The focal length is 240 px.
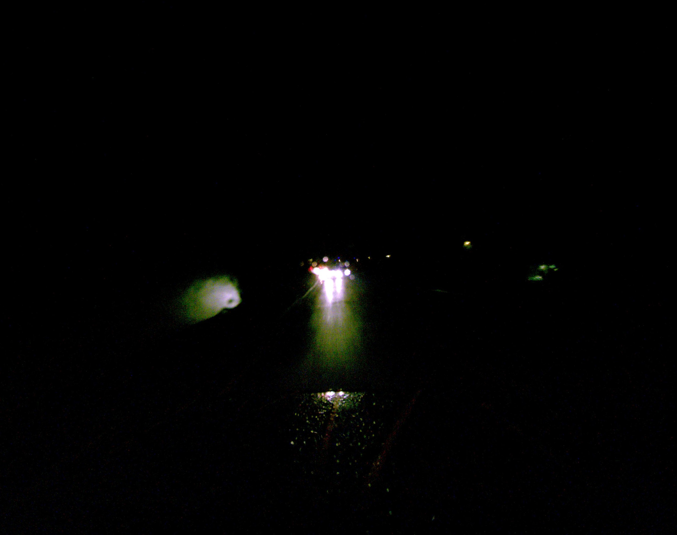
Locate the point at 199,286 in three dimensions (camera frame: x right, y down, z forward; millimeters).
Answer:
(-4002, 480, 6777)

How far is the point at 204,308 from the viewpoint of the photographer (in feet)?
22.3

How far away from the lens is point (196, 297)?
6531 millimetres

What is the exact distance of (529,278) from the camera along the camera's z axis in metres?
61.0

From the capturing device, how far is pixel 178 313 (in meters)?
5.57

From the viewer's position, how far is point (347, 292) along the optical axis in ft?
49.3

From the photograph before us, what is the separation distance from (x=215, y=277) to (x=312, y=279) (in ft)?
71.3

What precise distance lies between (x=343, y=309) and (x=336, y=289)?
8.59m

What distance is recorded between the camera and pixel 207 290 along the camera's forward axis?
23.8ft

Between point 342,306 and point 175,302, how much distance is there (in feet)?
19.9

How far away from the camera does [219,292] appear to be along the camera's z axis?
812 cm

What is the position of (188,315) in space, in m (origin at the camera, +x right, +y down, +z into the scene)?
(-3.79, 1.15, 5.97)

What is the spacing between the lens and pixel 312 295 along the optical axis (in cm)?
1427

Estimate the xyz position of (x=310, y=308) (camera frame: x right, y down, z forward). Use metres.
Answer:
(-1.20, 1.60, 9.87)

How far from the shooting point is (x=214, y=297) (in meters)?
7.67

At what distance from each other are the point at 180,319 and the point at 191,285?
3.63ft
